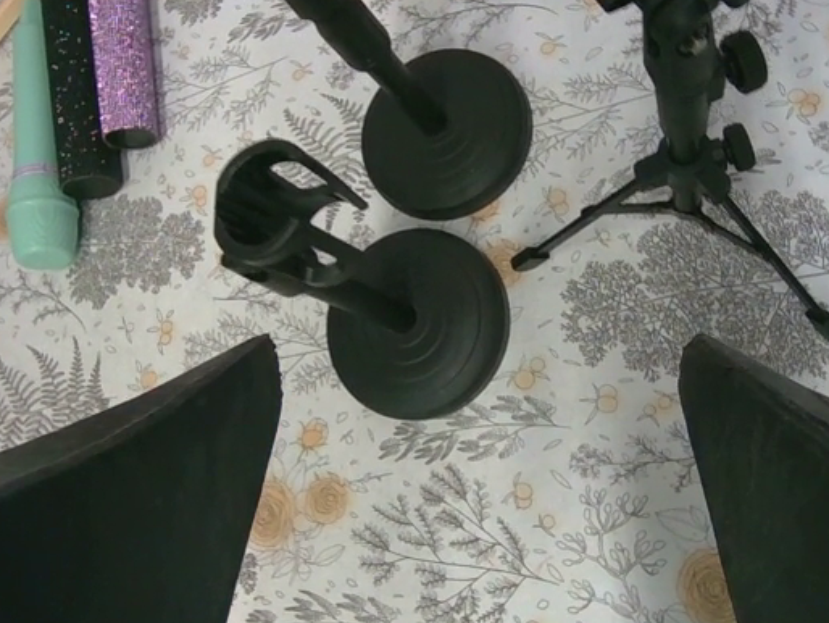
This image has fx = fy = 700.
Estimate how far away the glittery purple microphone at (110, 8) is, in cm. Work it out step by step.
Physical span ~ 4.1 cm
Edge pixels: (90, 10), (149, 6)
Span in pixels = sqrt((149 - 90)**2 + (10 - 6)**2) = 59 px
Depth = focal length * physical span / span in pixels = 700 * 4.1 / 59 = 48.6 cm
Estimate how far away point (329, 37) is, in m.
0.307
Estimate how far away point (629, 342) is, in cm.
37.9
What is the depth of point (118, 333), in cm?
48.6
